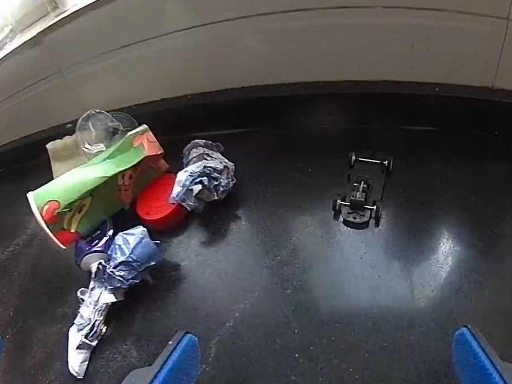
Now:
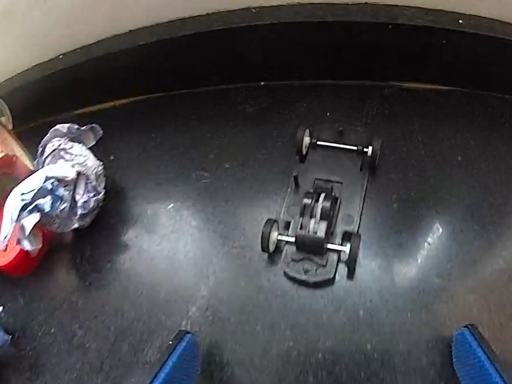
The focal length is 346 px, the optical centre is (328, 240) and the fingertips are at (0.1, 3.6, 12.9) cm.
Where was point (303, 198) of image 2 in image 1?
[352, 183]
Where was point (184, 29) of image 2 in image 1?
[267, 92]
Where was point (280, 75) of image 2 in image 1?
[333, 122]
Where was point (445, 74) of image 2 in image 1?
[431, 120]
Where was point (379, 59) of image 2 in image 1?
[391, 113]
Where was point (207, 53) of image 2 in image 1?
[288, 107]
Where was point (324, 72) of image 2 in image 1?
[360, 120]
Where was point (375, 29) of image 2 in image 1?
[388, 97]
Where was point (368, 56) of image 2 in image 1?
[385, 111]
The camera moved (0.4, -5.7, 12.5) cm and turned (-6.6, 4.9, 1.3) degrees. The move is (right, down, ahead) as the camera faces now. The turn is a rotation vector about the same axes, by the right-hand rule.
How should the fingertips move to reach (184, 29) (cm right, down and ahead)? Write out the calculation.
In image 1: (267, 92)
Lens distortion: too large to triangulate
Depth ≈ 14.3 cm
Right of the camera ≈ -7.5 cm
Down from the camera ≈ -10.9 cm
From the fingertips = (right, down, depth) − fingertips = (-7.5, -10.9, 14.3) − (0.1, 3.6, 12.9) = (-7.6, -14.5, 1.4) cm
Would closing now pinch that exact spot? no
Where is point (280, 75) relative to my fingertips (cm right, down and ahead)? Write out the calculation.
In image 1: (333, 122)
Lens distortion: too large to triangulate
Depth ≈ 17.0 cm
Right of the camera ≈ -2.6 cm
Down from the camera ≈ -8.9 cm
From the fingertips = (right, down, depth) − fingertips = (-2.6, -8.9, 17.0) − (0.1, 3.6, 12.9) = (-2.7, -12.5, 4.1) cm
Would closing now pinch that exact spot? no
